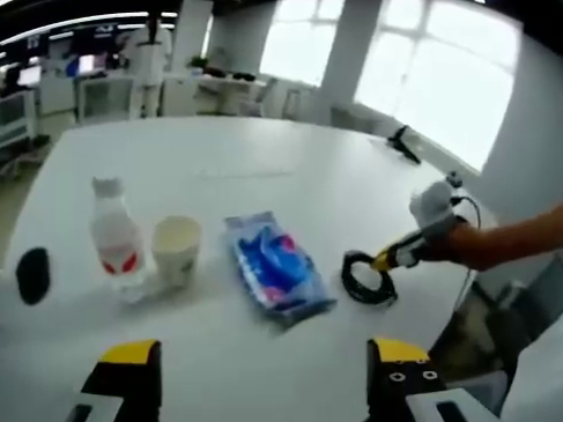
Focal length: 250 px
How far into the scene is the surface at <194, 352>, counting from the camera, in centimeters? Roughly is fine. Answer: 24 cm.
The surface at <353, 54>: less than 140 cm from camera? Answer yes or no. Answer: No.
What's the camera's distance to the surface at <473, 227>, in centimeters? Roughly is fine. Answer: 29 cm.
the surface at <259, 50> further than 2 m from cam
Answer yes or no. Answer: Yes.
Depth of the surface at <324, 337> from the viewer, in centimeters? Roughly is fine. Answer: 30 cm.
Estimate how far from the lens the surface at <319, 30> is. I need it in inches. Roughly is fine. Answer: 119 in.
